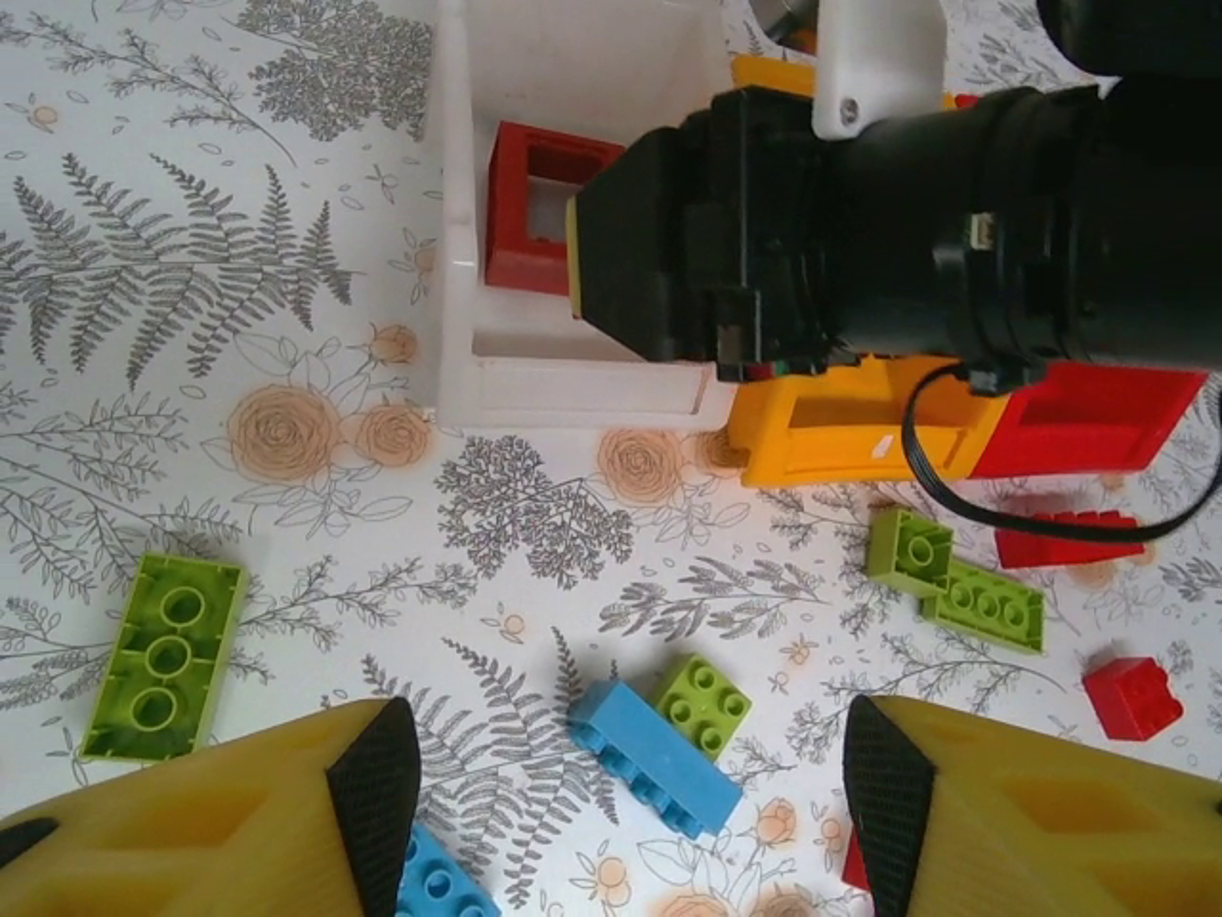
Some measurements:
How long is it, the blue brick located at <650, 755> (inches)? 2.7 inches
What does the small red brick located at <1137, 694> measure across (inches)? 1.5 inches
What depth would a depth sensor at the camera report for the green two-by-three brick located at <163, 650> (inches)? 9.5 inches
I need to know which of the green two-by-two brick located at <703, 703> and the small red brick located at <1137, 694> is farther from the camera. the small red brick
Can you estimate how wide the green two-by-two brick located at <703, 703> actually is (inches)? 1.3 inches
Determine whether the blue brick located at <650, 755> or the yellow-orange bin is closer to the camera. the blue brick
